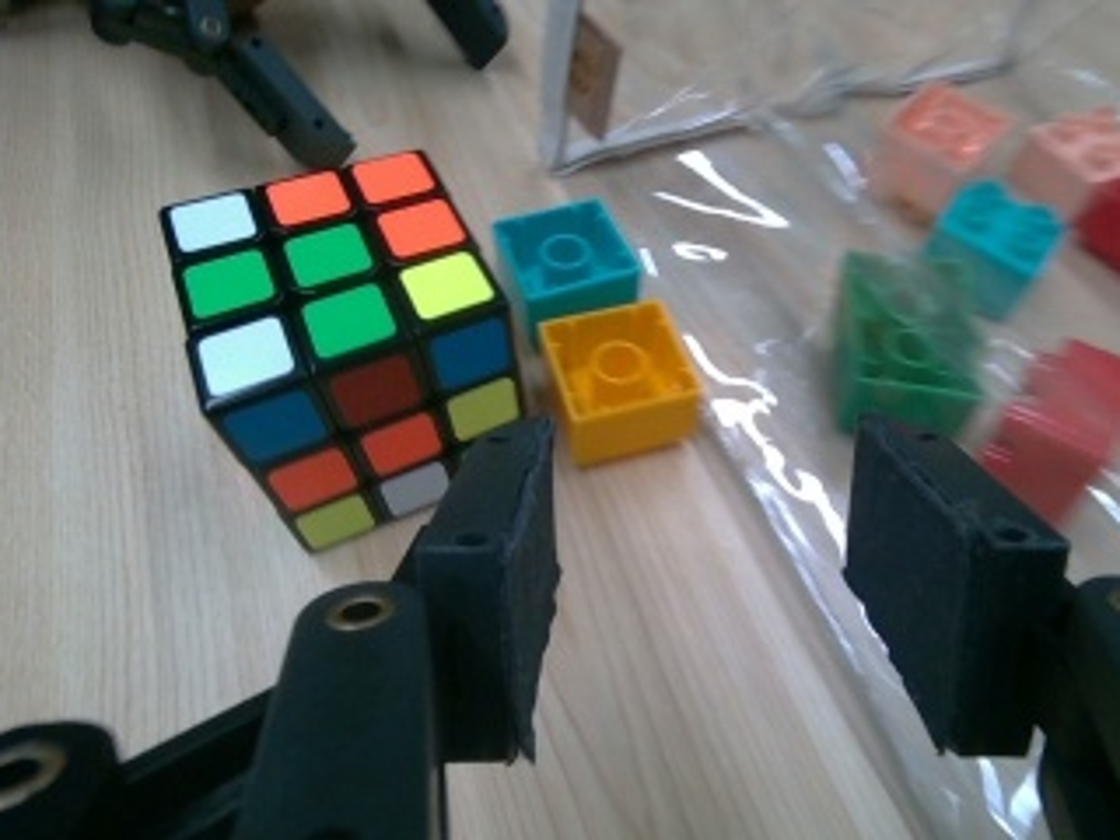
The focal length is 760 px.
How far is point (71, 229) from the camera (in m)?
0.230
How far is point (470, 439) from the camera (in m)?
0.167
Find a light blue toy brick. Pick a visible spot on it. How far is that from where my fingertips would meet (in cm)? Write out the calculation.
Where the fingertips would meet: pixel (699, 465), depth: about 11.2 cm
Light blue toy brick: pixel (565, 253), depth: about 20.7 cm
Ahead = object depth - fingertip depth = 20.7 - 11.2 = 9.5 cm
Right of the fingertips: about -2.9 cm
Down from the fingertips: about -5.2 cm
Total distance = sqrt(ahead^2 + right^2 + down^2) = sqrt(9.5^2 + (-2.9)^2 + (-5.2)^2) = 11.2 cm
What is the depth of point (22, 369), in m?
0.199
